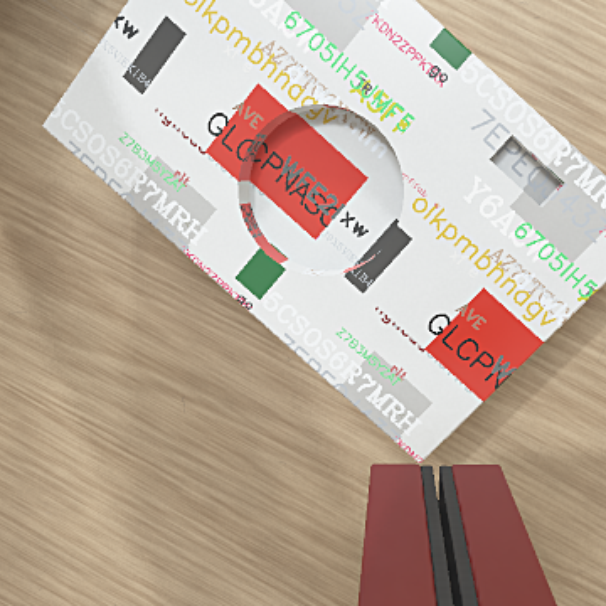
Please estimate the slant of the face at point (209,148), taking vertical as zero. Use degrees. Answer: 90 deg
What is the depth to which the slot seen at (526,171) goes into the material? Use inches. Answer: 0.2 in
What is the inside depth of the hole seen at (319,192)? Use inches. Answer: 0.3 in
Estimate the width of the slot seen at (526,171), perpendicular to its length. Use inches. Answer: 0.3 in
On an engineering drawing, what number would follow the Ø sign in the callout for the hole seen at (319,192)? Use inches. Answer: 1.5 in
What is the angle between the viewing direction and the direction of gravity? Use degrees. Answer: 17 deg
